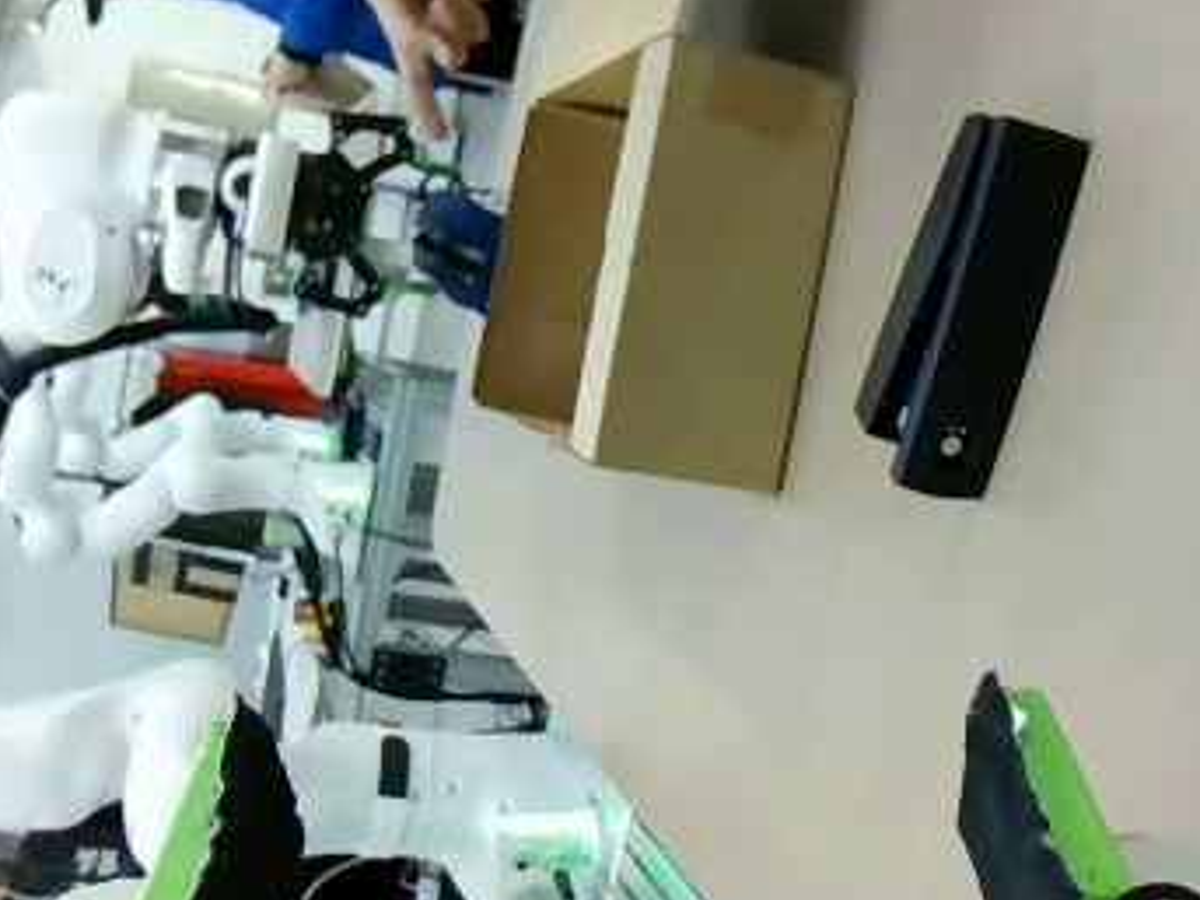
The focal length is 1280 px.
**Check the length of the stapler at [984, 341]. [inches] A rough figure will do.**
5 inches

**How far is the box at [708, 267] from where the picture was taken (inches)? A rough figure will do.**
21 inches

